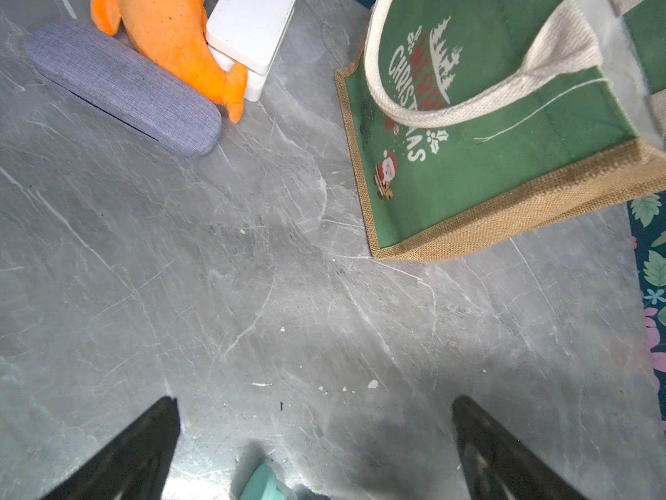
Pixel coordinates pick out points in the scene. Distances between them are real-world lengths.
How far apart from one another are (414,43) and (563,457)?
0.540 metres

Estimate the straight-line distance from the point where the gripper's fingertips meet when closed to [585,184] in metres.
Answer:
0.199

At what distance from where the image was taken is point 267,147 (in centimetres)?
32.4

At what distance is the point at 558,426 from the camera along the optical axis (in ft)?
1.380

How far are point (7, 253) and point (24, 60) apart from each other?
168 millimetres

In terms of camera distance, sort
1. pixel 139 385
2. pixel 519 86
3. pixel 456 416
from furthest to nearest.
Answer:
1. pixel 139 385
2. pixel 519 86
3. pixel 456 416

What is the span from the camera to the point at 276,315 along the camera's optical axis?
28.5 centimetres

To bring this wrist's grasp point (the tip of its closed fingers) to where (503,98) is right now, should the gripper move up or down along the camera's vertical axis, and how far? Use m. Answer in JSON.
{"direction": "up", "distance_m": 0.141}

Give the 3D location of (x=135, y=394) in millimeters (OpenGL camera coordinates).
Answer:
(-164, -112, -223)

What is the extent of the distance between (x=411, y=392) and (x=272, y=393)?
6.56 inches

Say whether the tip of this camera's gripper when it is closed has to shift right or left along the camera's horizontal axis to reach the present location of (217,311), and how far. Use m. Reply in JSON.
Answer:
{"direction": "left", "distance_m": 0.107}

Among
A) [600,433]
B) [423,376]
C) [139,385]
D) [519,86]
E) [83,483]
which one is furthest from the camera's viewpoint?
[600,433]

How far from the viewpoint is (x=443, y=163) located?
25.0cm

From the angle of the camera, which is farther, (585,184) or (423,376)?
(423,376)

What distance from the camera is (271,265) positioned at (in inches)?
11.61

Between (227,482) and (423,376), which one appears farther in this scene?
(423,376)

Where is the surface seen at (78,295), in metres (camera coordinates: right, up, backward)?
(-0.211, -0.035, -0.221)

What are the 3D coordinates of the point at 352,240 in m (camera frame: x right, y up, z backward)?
(0.022, 0.011, -0.345)

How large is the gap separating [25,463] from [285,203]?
285mm

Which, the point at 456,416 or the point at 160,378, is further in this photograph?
the point at 160,378

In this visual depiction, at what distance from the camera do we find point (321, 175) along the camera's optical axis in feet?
1.139

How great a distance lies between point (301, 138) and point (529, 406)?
1.528 feet

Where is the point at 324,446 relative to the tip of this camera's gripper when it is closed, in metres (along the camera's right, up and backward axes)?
(-0.005, -0.133, -0.182)

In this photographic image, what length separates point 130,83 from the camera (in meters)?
0.238

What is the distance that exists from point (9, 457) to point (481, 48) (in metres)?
0.425

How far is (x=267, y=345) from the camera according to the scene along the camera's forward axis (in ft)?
0.903

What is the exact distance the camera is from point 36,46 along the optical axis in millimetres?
220
